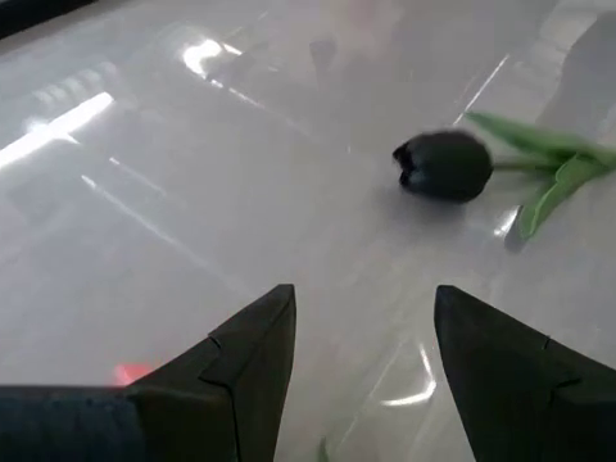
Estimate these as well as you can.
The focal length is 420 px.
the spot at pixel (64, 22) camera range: 293 mm
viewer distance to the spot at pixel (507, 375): 69 mm
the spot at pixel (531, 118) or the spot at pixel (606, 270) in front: The spot at pixel (606, 270)
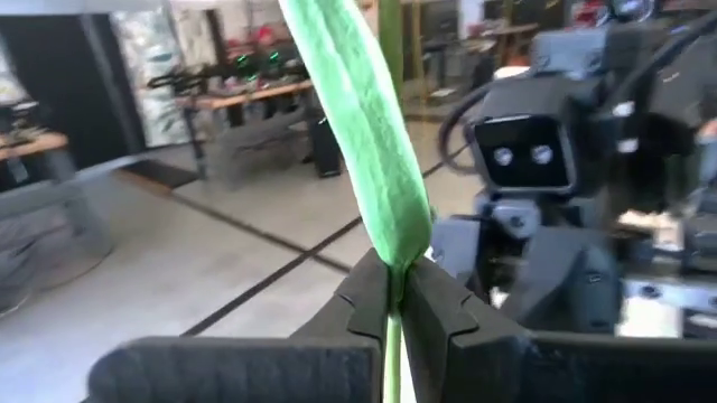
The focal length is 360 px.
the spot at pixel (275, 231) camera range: 2658 mm
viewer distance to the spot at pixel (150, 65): 4328 mm
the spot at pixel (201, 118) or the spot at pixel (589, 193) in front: The spot at pixel (589, 193)
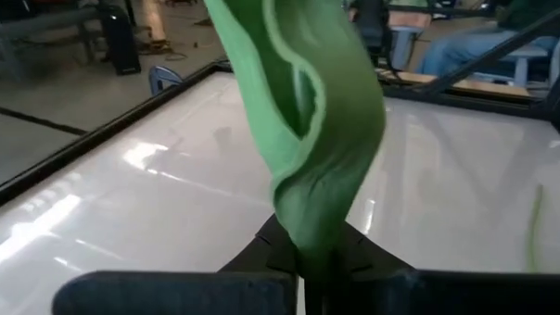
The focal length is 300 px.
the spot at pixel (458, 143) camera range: 506 mm
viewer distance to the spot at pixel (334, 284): 68 mm
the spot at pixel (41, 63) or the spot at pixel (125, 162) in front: The spot at pixel (125, 162)
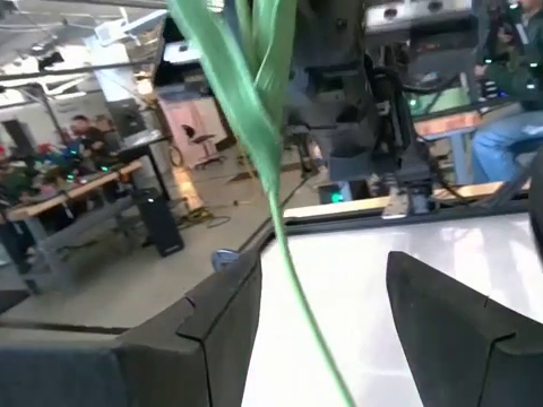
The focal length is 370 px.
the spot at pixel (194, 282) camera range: 2852 mm
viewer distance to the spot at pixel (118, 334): 2465 mm
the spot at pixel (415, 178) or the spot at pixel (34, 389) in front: The spot at pixel (34, 389)
